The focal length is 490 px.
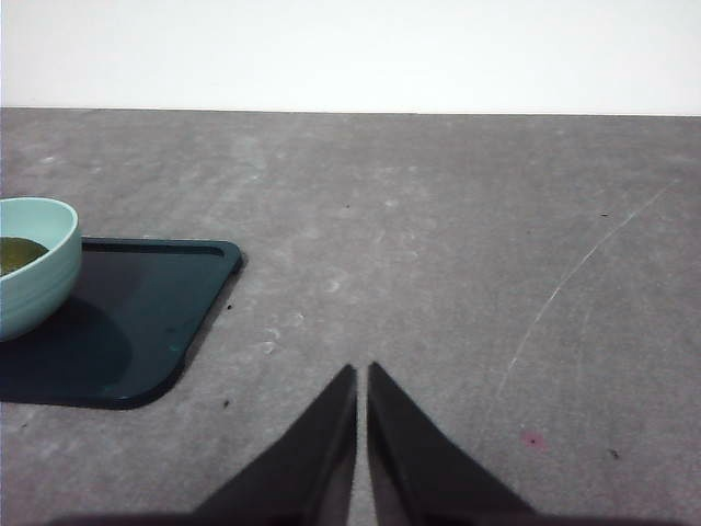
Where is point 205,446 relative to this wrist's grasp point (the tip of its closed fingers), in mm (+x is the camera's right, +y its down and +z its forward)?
(-77, 62, 122)

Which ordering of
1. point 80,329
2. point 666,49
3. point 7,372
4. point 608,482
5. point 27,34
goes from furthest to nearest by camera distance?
point 27,34 → point 666,49 → point 80,329 → point 7,372 → point 608,482

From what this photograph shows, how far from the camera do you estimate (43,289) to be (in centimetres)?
28.9

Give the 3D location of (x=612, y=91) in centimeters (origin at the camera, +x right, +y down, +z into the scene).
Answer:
(32.3, -21.7, 63.2)

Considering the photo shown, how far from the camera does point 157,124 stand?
0.677 metres

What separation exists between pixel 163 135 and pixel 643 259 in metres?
0.560

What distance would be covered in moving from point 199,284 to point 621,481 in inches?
11.00

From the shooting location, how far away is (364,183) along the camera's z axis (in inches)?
19.69

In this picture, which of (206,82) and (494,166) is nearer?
(494,166)

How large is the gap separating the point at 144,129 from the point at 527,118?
0.508 meters

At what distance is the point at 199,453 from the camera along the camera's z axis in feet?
0.793

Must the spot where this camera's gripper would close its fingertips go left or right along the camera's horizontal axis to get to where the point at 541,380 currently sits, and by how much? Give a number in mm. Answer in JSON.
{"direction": "right", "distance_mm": 100}

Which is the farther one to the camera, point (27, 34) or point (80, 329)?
point (27, 34)

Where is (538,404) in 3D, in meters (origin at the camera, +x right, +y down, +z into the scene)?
(0.094, 0.075, 0.260)

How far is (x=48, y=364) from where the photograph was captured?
11.44 inches

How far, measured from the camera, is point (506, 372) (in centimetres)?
28.0

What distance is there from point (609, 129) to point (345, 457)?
2.062 feet

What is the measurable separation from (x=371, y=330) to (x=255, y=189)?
243 millimetres

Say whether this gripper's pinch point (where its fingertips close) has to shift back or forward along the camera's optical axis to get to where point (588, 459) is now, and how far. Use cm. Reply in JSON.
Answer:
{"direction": "forward", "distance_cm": 10.9}

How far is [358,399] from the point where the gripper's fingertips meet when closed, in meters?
0.151

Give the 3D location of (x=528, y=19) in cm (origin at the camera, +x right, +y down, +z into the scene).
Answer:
(20.6, -29.5, 60.3)

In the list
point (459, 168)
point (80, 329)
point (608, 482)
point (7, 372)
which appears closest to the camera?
point (608, 482)

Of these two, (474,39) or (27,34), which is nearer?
(474,39)

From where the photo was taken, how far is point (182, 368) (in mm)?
290

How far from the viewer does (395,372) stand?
0.927ft

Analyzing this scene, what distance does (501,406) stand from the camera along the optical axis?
26.0 cm

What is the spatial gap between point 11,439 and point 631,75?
71.2 cm
